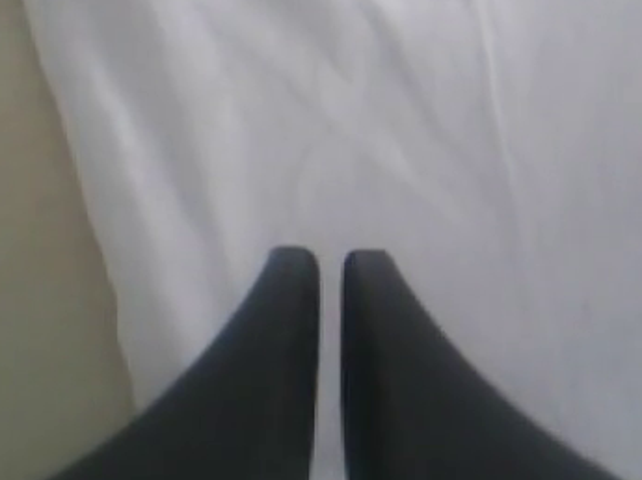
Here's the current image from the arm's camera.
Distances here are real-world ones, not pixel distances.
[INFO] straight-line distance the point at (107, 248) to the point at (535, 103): 10.3 centimetres.
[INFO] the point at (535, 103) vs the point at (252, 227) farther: The point at (535, 103).
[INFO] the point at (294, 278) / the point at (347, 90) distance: 8.3 centimetres.
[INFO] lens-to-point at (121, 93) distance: 15.8 centimetres.
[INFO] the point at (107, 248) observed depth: 15.9 centimetres.
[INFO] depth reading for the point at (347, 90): 18.2 centimetres.
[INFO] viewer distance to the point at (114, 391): 16.2 centimetres.
